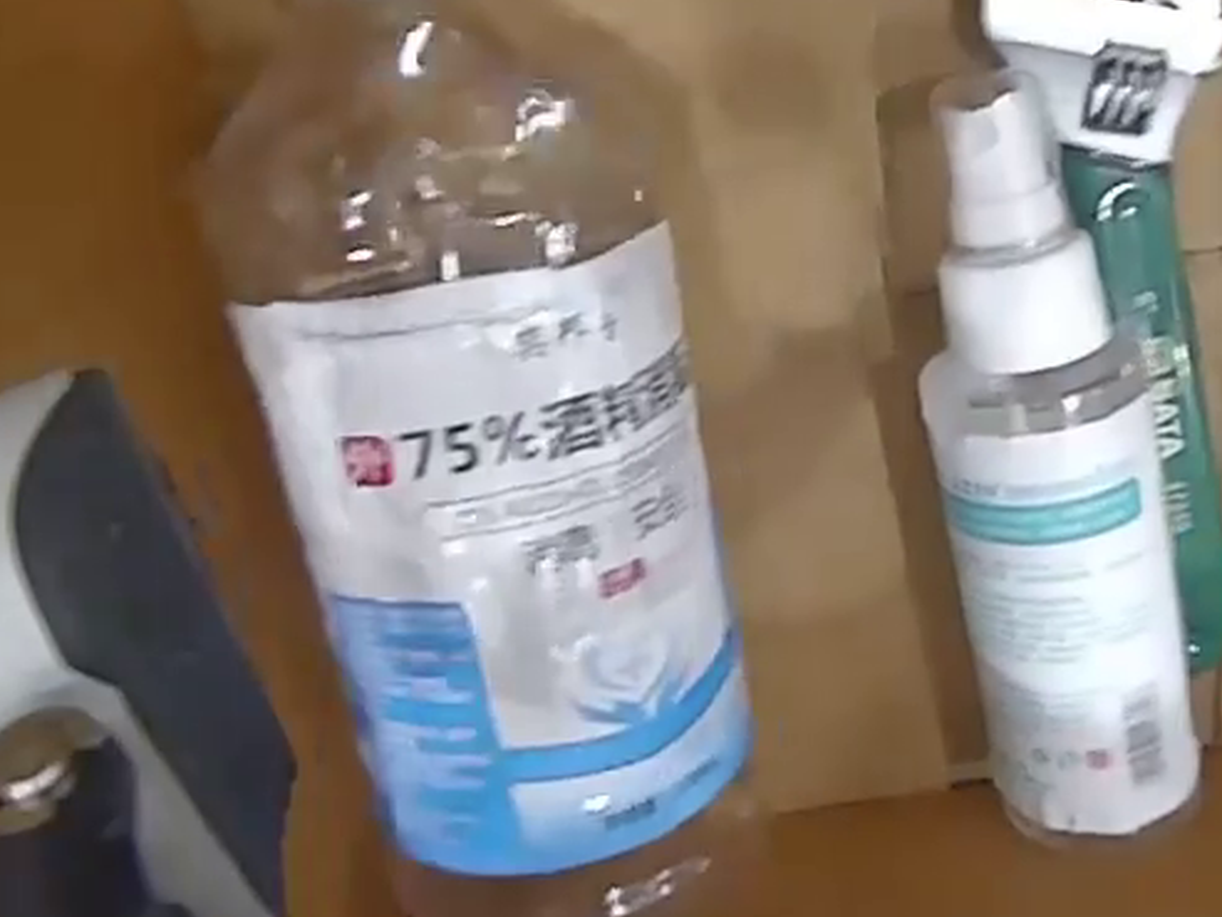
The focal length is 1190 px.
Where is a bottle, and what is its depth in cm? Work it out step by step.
Location: (435, 231)
Edge pixels: (269, 422), (678, 303)
Apparent size = √((678 - 269)² + (422 - 303)²) = 426 px
Actual size ≈ 6.2 cm
Distance from the camera = focal length × actual size / apparent size = 1190 × 6.2 / 426 = 17.3 cm
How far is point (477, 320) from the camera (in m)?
0.160
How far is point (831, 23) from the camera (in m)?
0.193
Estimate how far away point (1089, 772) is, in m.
0.212
